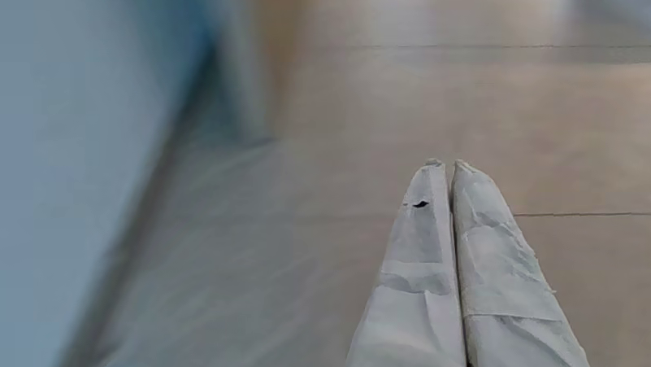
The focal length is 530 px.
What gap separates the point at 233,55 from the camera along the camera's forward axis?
1038mm

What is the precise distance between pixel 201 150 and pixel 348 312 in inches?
21.09

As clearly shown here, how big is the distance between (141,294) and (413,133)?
25.22 inches

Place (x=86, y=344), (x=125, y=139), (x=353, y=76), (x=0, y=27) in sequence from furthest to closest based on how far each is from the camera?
1. (x=353, y=76)
2. (x=125, y=139)
3. (x=86, y=344)
4. (x=0, y=27)

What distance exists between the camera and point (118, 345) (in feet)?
2.850

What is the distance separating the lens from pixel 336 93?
131.9 centimetres

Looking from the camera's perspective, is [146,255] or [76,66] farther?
[146,255]

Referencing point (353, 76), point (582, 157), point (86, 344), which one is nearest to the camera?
point (86, 344)

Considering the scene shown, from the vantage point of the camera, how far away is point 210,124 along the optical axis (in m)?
1.263

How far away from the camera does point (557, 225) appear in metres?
0.952

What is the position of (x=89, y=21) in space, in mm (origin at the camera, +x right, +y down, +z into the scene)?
(-365, -253, 897)

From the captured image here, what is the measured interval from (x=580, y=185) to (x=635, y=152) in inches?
7.06

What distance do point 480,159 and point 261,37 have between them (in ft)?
1.655

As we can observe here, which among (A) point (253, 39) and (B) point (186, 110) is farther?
(B) point (186, 110)

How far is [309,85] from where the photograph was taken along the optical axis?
1.355 meters

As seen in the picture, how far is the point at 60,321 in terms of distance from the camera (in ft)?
2.605

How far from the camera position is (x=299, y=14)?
1489mm

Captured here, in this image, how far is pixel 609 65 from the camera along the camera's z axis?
1318 mm

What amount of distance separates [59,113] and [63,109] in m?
0.011

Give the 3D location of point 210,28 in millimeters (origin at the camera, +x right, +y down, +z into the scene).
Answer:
(-293, -401, 1449)

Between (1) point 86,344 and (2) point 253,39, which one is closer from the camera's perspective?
(1) point 86,344

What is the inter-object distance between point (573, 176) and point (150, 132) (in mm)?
858

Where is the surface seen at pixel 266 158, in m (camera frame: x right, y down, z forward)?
(-0.124, -0.052, 1.166)
